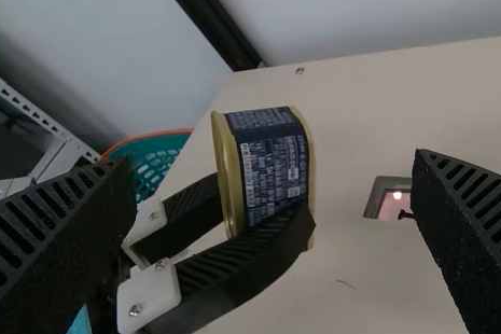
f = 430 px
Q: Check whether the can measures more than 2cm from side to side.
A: yes
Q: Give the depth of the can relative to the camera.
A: around 21.9cm
